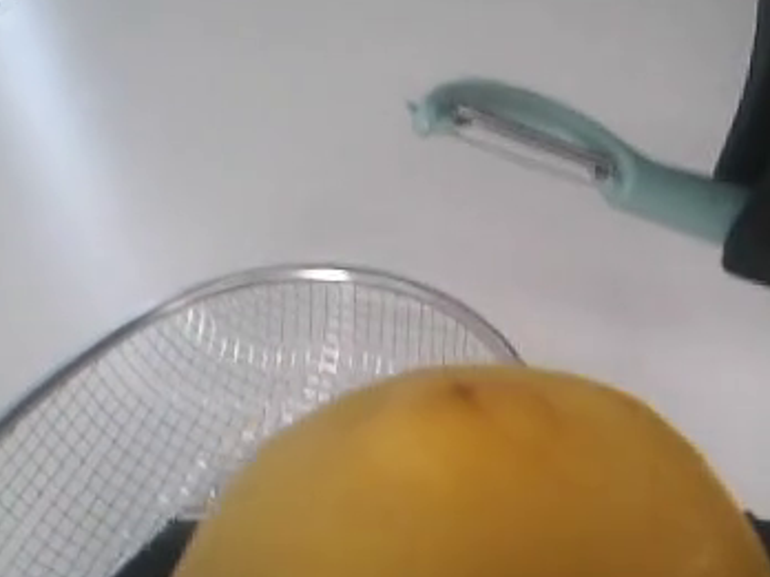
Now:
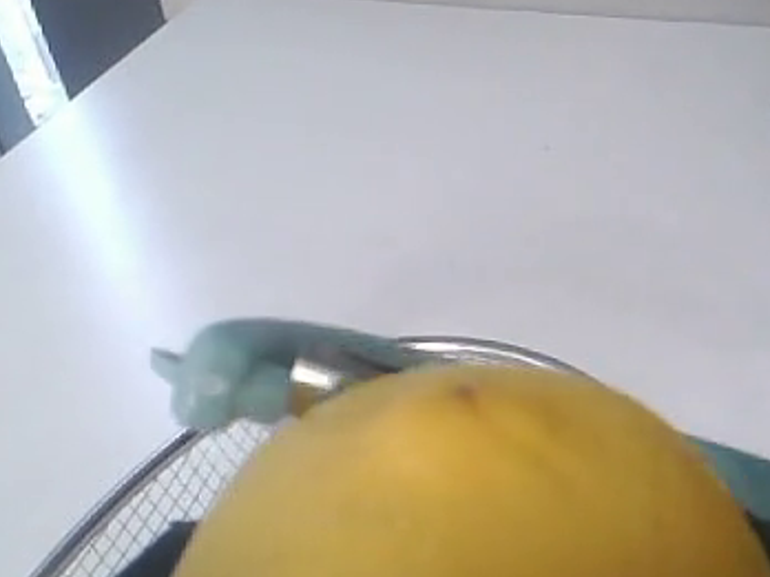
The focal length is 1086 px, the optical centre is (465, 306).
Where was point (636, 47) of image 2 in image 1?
out of view
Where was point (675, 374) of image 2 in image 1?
[568, 303]
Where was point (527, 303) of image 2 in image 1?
[439, 229]
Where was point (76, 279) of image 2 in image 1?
[8, 180]
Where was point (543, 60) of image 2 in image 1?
out of view
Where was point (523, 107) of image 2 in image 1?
[455, 34]
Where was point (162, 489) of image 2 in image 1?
[76, 386]
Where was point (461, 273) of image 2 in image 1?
[380, 195]
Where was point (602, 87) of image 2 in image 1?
[534, 19]
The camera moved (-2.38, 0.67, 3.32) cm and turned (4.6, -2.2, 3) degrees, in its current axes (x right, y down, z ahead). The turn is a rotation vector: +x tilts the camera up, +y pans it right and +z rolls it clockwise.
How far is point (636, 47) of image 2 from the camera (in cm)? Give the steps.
Same point in image 1: out of view, so can't triangulate
Depth by eye ≈ 75.0 cm
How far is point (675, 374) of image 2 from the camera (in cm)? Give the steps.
Same point in image 1: (568, 303)
Lens distortion: small
Corrected for the turn = (568, 303) rotated by (-4.6, 2.2, -3) degrees = (613, 384)
Parallax in x = 613 - 675 = -62 px
Pixels from centre = 613 - 465 = 148 px
Depth = (focal length * move right - pixels from centre * move ahead) / parallax = (1086 * (-2.38) - 148 * 3.32) / (-62) = (-2584.68 - 491.36) / (-62) = -3076.04 / (-62) = 49.6 cm
